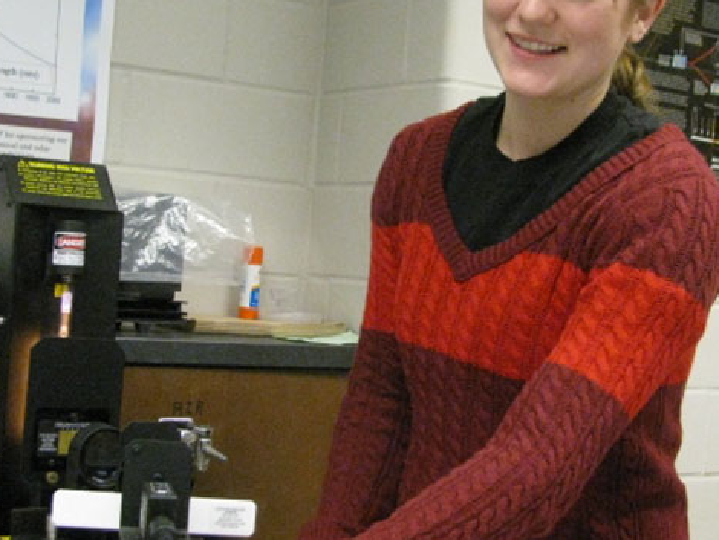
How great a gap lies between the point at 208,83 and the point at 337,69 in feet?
0.80

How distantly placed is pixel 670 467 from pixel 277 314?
1.07m

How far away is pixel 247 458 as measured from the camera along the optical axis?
188cm

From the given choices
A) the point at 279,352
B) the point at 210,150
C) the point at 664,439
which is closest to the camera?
the point at 664,439

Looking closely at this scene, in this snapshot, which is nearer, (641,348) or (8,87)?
(641,348)

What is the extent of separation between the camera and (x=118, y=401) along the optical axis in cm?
131

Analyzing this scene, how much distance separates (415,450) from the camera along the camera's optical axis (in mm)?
1353

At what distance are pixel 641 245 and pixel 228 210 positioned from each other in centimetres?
117

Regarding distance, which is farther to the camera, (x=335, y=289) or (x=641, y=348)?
(x=335, y=289)

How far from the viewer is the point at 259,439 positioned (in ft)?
6.20

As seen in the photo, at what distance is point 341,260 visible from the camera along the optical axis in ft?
7.38

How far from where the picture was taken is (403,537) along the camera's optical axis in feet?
3.37

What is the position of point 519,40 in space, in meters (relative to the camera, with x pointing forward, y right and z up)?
(1.25, 0.16, 0.23)

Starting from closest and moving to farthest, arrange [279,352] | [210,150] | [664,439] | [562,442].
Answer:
[562,442], [664,439], [279,352], [210,150]

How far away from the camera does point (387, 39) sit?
2190mm

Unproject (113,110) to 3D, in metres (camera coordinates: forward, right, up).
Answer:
(2.13, -0.42, 0.27)

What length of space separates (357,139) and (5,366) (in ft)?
3.38

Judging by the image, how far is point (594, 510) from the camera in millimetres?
1244

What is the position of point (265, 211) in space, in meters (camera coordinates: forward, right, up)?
(2.28, -0.17, 0.11)

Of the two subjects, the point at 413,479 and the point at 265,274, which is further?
the point at 265,274

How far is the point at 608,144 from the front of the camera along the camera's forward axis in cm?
125

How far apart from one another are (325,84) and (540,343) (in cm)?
121

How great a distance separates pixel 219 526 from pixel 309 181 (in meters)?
1.37
